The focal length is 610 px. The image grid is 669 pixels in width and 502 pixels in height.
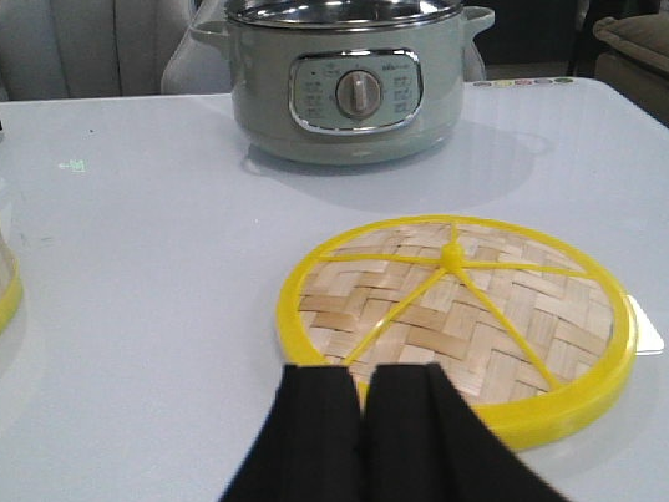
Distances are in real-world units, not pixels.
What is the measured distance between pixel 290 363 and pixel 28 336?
0.590 feet

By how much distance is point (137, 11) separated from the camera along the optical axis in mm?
1412

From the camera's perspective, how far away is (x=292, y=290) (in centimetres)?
40.1

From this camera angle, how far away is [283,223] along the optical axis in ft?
1.713

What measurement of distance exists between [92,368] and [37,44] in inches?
51.13

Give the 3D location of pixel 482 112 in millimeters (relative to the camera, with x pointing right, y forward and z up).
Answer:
(182, 746, 170)

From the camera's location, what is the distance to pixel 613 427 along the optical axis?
0.315 meters

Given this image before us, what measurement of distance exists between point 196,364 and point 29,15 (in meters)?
1.331

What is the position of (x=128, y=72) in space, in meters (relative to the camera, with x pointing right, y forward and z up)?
(-0.480, 1.460, 0.417)

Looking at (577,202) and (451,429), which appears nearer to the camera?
(451,429)

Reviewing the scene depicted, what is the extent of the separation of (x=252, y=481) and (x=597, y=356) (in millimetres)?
291

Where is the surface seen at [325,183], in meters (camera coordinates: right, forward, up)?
(-0.008, 0.587, 0.064)

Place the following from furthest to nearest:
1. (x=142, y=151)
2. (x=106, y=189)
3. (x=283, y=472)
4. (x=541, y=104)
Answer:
(x=541, y=104) → (x=142, y=151) → (x=106, y=189) → (x=283, y=472)

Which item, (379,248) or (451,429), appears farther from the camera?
(379,248)

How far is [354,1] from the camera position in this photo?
0.597 m

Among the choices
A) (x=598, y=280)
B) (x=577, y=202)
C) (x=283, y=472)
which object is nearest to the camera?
(x=283, y=472)

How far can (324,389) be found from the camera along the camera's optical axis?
0.343ft

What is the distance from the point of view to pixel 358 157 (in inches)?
22.84

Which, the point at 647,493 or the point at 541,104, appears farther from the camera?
the point at 541,104

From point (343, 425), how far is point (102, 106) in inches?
32.32

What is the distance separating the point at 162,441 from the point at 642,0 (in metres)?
1.939

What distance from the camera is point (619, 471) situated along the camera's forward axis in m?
0.293

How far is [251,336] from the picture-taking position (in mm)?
395
